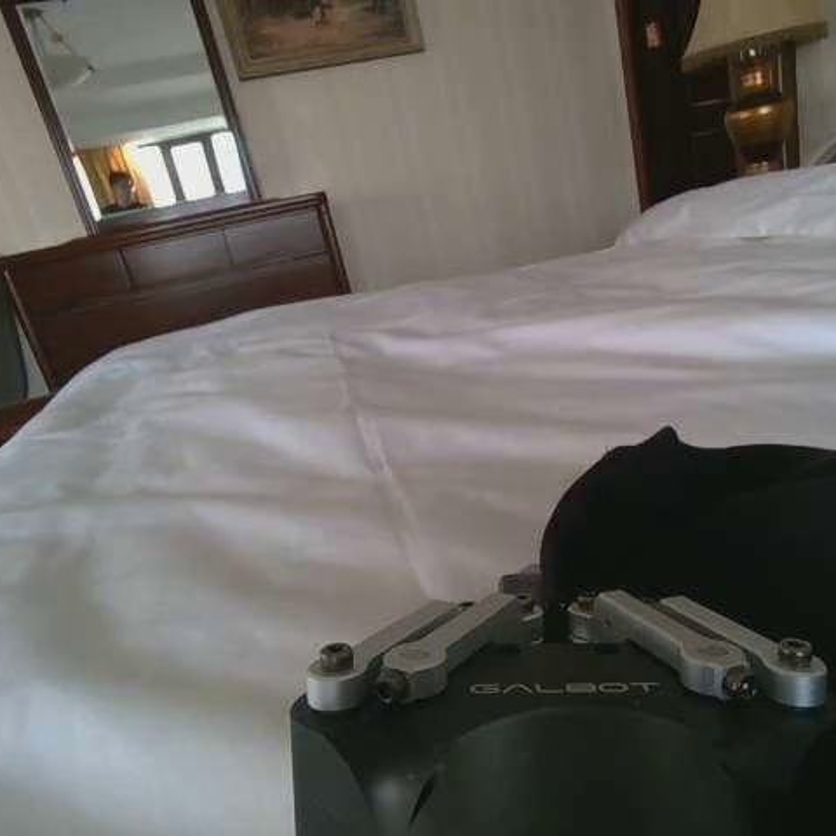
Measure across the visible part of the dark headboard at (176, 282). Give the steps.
True size ≈ 114.4 cm
Edges: (23, 324), (336, 239)
Size in the image = sqrt((336 - 23)^2 + (324 - 239)^2) = 324 px
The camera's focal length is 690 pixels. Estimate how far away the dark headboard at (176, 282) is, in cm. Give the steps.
Distance from the camera = focal length * true size / size in the image = 690 * 114.4 / 324 = 243.6 cm
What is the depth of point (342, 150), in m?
3.041
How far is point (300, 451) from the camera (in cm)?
48.5
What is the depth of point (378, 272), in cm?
322.4
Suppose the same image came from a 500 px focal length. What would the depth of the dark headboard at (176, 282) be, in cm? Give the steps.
Distance from the camera = focal length * true size / size in the image = 500 * 114.4 / 324 = 176.5 cm
